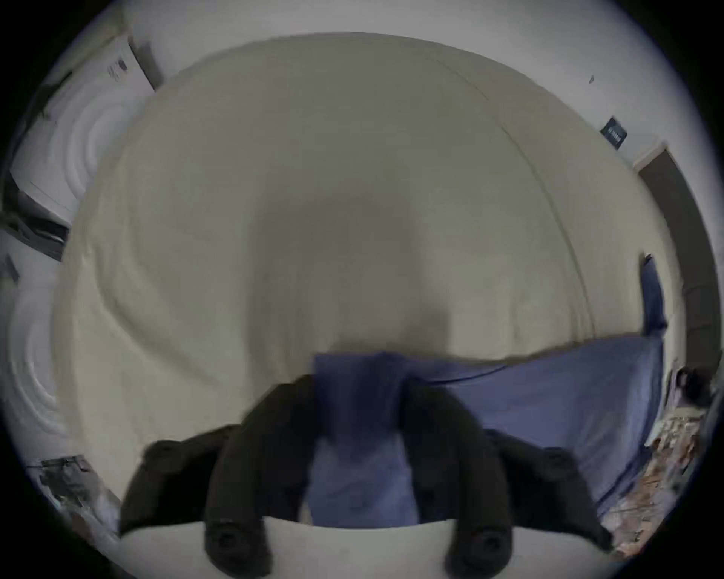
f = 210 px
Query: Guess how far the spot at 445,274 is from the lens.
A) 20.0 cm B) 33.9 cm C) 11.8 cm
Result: C) 11.8 cm
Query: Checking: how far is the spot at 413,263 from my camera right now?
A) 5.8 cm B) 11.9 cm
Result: B) 11.9 cm
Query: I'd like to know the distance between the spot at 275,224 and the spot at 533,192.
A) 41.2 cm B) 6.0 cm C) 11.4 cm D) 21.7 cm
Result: D) 21.7 cm
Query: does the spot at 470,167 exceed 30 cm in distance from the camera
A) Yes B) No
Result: B) No
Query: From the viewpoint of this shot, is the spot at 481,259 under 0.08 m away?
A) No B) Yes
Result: A) No
